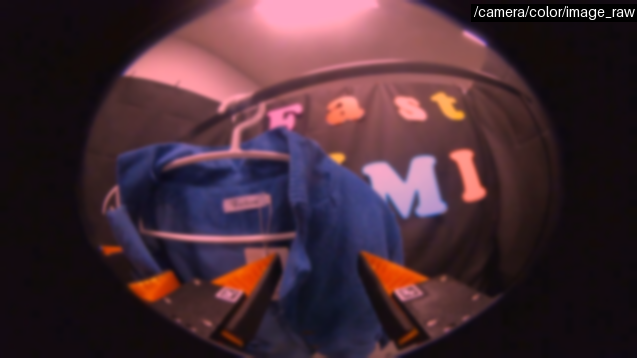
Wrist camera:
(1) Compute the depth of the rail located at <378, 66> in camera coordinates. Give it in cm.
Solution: 10.7
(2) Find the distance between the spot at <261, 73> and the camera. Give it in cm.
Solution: 168.7
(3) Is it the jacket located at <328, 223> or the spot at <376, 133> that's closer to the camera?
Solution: jacket located at <328, 223>
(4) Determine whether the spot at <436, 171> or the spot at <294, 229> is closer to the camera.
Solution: spot at <294, 229>
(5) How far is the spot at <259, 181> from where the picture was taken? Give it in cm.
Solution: 17.2
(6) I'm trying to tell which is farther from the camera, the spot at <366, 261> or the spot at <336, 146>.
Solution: spot at <336, 146>
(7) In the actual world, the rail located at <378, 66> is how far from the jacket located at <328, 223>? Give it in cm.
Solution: 18.3
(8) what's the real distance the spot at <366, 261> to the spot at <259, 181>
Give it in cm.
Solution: 14.3
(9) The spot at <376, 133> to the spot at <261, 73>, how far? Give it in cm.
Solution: 211.6
